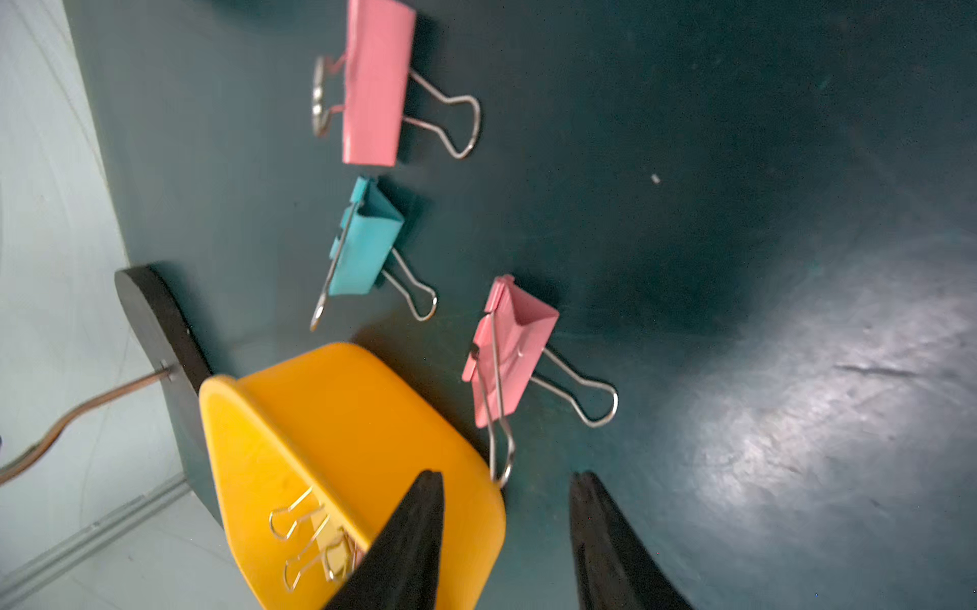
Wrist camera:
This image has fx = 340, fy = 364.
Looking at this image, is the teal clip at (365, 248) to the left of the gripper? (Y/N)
Y
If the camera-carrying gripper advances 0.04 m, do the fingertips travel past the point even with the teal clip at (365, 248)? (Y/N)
N
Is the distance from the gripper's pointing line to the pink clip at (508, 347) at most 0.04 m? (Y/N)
Y
